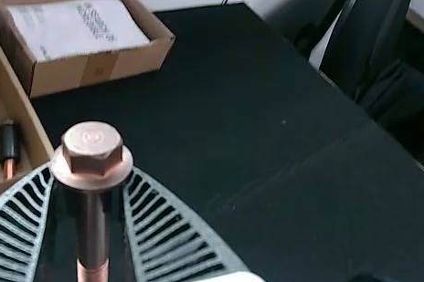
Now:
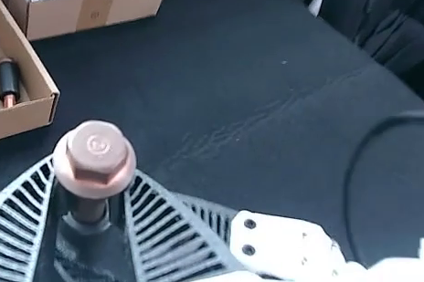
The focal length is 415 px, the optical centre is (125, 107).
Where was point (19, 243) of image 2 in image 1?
on the gripper
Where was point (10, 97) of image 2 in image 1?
[10, 161]
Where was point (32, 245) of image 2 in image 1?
on the gripper
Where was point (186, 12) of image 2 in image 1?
[190, 65]
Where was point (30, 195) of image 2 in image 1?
on the gripper
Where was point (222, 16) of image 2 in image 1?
[225, 70]
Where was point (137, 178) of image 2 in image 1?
on the gripper
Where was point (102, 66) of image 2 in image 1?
hidden
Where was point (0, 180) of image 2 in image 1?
out of view
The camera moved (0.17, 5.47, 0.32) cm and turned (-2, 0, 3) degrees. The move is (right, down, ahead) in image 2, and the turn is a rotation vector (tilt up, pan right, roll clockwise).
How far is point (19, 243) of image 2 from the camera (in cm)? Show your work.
Match in image 1: it moves with the camera, so can't triangulate
Depth ≈ 9.4 cm
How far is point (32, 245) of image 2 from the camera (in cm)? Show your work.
Match in image 1: it moves with the camera, so can't triangulate
Depth ≈ 9.4 cm
